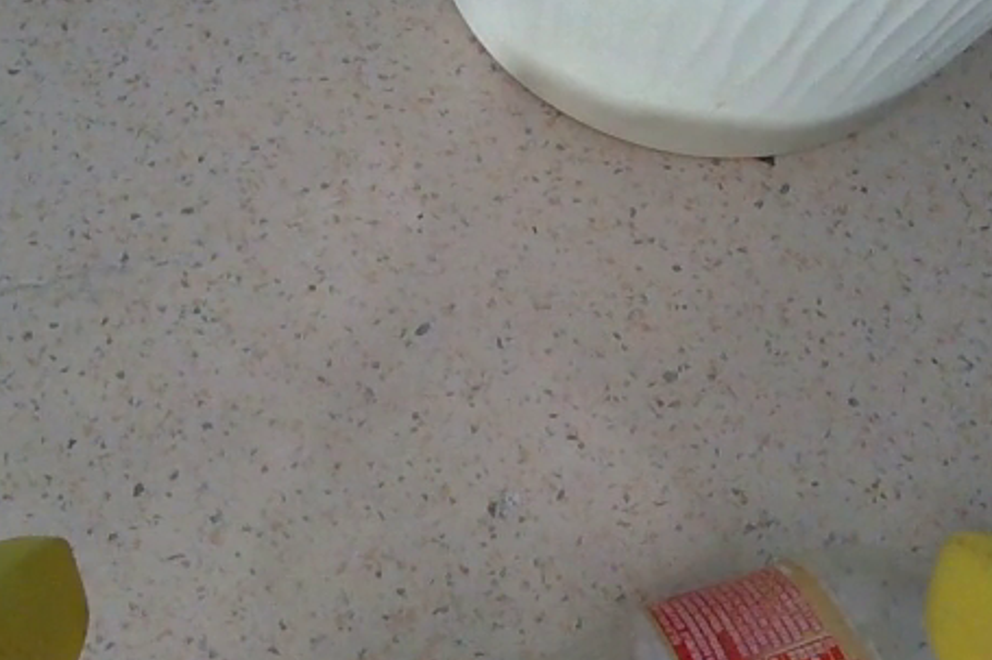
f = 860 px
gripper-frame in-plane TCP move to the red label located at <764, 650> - Right by 6.6 cm / down by 10.7 cm.
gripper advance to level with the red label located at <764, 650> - 7.8 cm.
